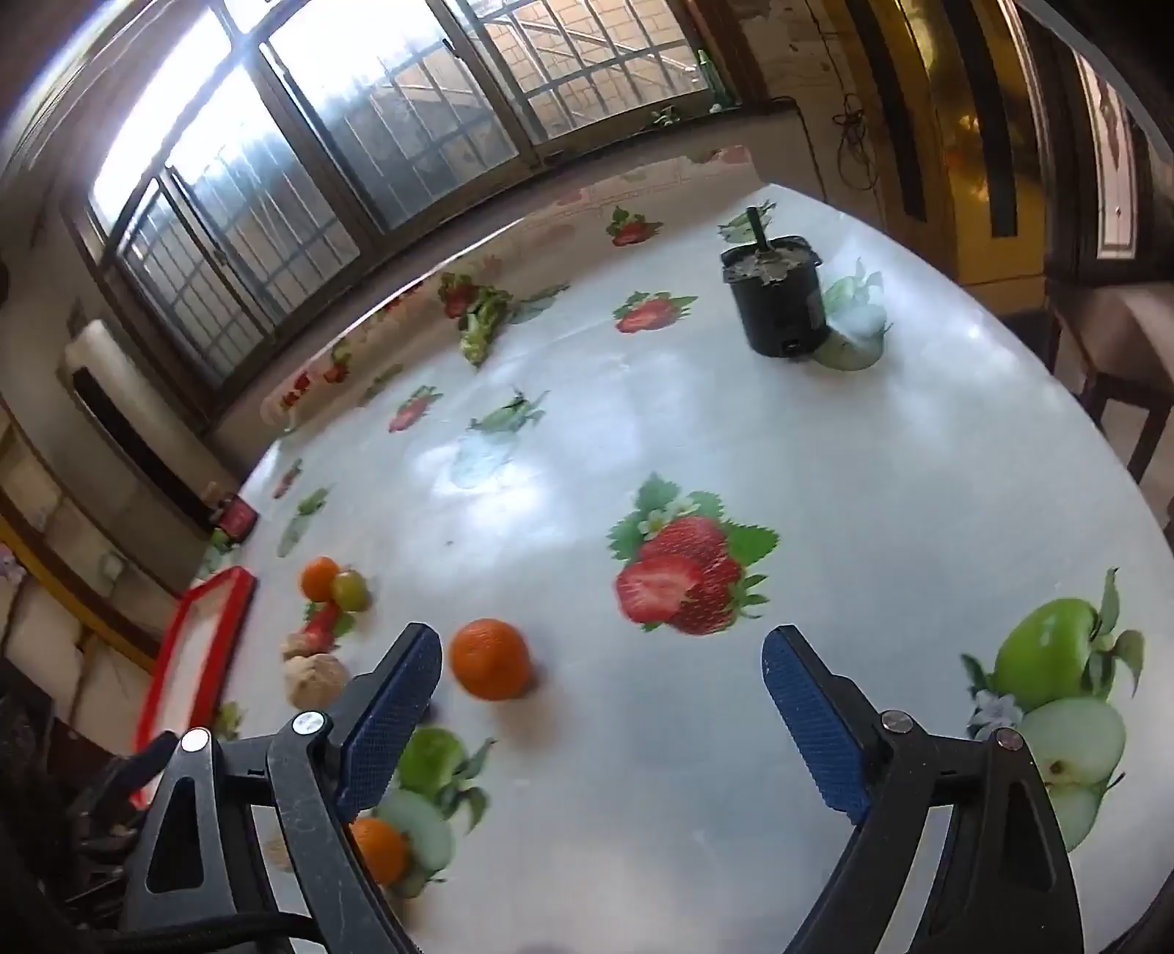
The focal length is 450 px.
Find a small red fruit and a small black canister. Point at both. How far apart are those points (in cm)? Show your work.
Small red fruit: pixel (654, 588), depth ≈ 19.5 cm
Small black canister: pixel (780, 312), depth ≈ 23.0 cm
Offset in the image plane ≈ 16.8 cm
Depth offset = 23.0 - 19.5 = 3.5 cm
Distance = sqrt(offset in the image plane^2 + depth offset^2) = sqrt(16.8^2 + 3.5^2) = 17.2 cm
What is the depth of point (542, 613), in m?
0.21
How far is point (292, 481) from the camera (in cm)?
52.9
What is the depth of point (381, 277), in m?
1.23
